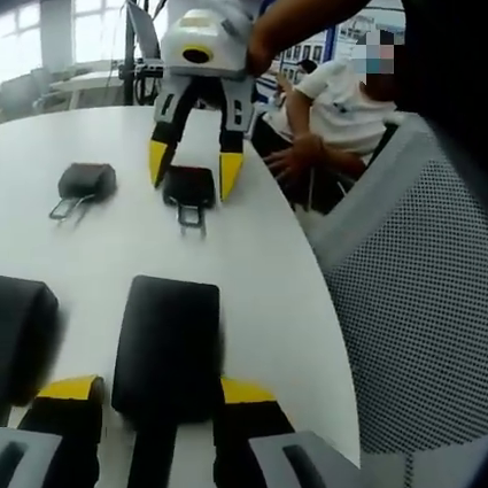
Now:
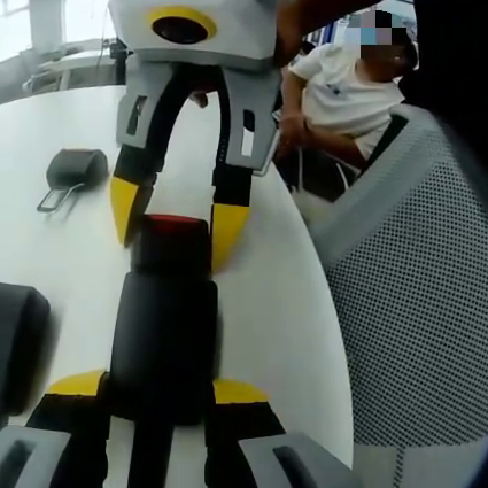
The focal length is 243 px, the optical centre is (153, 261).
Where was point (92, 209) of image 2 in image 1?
[100, 219]
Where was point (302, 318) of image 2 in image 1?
[303, 319]
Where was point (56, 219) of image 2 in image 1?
[67, 227]
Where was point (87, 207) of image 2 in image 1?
[96, 217]
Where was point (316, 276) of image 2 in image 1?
[316, 280]
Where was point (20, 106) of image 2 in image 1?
[31, 123]
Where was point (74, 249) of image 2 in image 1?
[83, 254]
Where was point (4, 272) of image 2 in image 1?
[14, 273]
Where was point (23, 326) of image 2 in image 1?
[32, 318]
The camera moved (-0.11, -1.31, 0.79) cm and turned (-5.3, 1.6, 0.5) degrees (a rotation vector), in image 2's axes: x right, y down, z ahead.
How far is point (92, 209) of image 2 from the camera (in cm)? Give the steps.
Match in image 1: (100, 219)
Lens distortion: small
Corrected for the turn = (100, 219) rotated by (5.3, -1.6, -0.5) degrees = (91, 196)
Disparity in y = 196 - 209 = -13 px
Pixels from centre = 196 - 261 = -65 px
Depth = (focal length * move down - pixels from centre * move ahead) / disparity = (243 * (-1.31) - (-65) * 0.79) / (-13) = (-318.33 - (-51.35)) / (-13) = -266.98 / (-13) = 20.5 cm
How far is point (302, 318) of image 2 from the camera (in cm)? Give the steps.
Match in image 1: (303, 319)
Lens distortion: too large to triangulate
Depth by eye ≈ 14.1 cm
